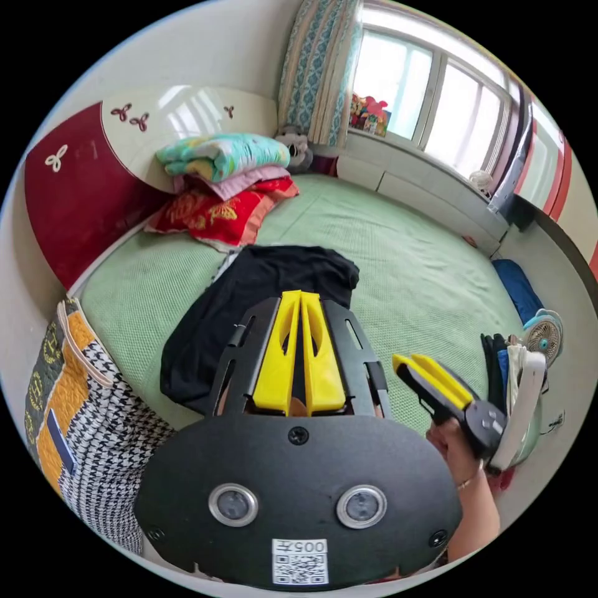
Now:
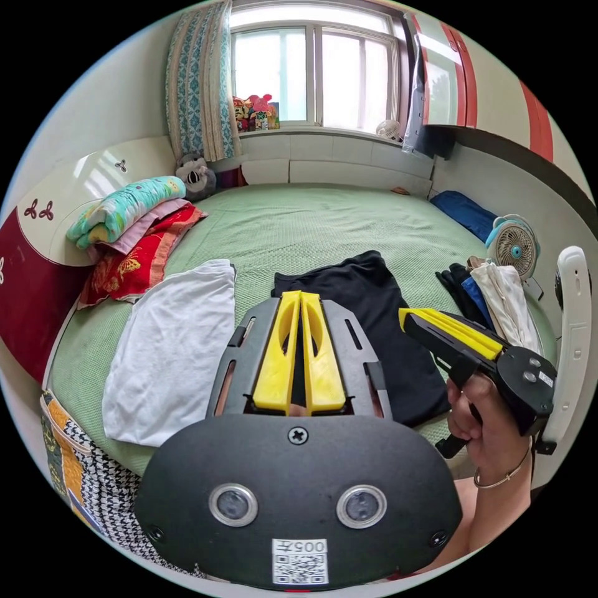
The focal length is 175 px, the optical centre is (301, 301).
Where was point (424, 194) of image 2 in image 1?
[489, 253]
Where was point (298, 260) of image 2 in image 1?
[388, 277]
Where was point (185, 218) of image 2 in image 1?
[283, 188]
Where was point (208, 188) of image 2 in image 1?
[302, 166]
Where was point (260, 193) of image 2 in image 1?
[349, 191]
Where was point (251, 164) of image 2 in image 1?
[348, 160]
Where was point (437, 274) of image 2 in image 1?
[482, 335]
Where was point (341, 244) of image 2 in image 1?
[420, 277]
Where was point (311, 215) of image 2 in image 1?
[397, 237]
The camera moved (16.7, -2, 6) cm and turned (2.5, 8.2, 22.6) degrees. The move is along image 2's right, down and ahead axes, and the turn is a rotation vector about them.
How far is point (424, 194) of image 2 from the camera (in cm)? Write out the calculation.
Match in image 1: (489, 253)
Lens distortion: too large to triangulate
Depth by eye ≈ 132.6 cm
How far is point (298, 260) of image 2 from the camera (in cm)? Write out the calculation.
Match in image 1: (388, 277)
Lens distortion: too large to triangulate
Depth by eye ≈ 50.7 cm
